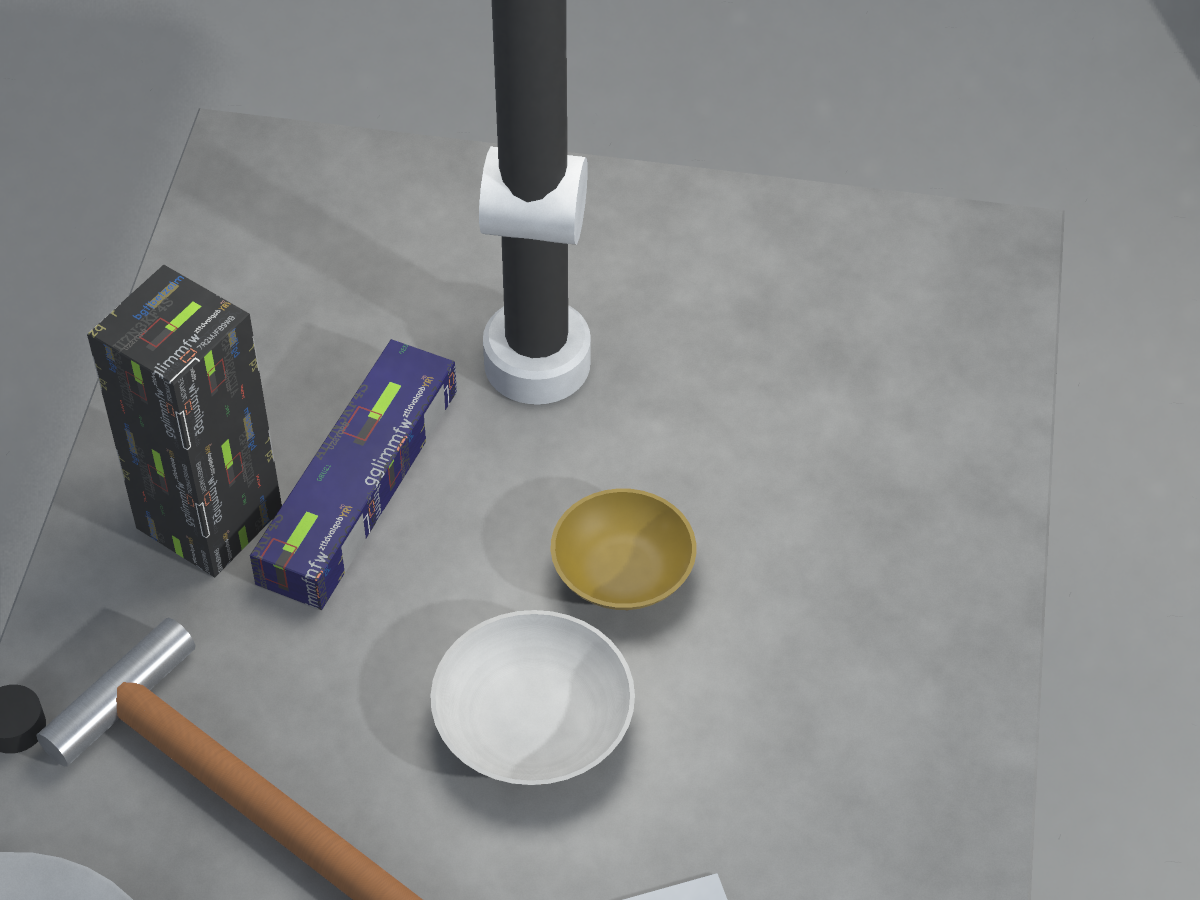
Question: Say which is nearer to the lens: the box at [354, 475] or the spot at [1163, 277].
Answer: The box at [354, 475].

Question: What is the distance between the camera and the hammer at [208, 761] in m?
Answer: 1.42 meters.

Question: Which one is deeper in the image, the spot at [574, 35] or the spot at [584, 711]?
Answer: The spot at [574, 35].

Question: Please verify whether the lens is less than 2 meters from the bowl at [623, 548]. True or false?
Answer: True.

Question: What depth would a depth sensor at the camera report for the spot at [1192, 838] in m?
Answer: 2.25 meters.

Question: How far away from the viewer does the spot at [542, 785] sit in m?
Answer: 1.44 meters.

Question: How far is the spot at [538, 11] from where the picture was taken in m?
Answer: 1.35 meters.

